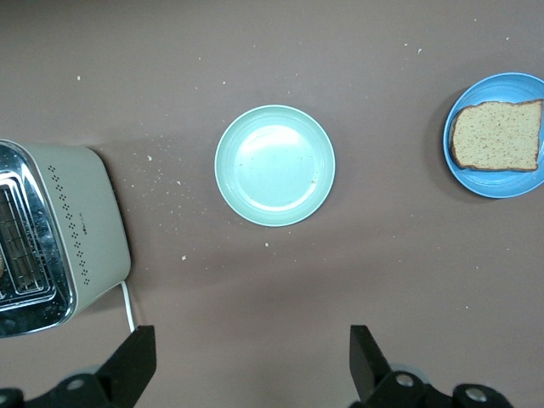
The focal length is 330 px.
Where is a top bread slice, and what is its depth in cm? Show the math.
Pixel: (494, 133)
Endpoints: (496, 101), (496, 170)
Span in pixels = 170 - 101 = 69 px
Real span ≈ 11.0 cm
Depth = focal length × real span / span in pixels = 330 × 11.0 / 69 = 52.6 cm
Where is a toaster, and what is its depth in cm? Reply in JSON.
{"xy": [65, 254], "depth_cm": 41.7}
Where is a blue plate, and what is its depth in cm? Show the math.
Pixel: (274, 155)
Endpoints: (274, 105), (274, 225)
Span in pixels = 225 - 105 = 120 px
Real span ≈ 19.8 cm
Depth = focal length × real span / span in pixels = 330 × 19.8 / 120 = 54.5 cm
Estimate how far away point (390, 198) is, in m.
0.57
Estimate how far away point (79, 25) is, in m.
0.54
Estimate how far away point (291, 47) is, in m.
0.54
